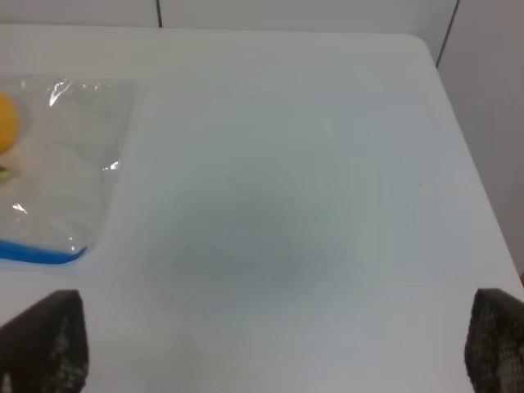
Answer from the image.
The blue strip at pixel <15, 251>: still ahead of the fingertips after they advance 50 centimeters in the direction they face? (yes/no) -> no
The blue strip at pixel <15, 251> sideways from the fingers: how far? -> left: 20.2 centimeters
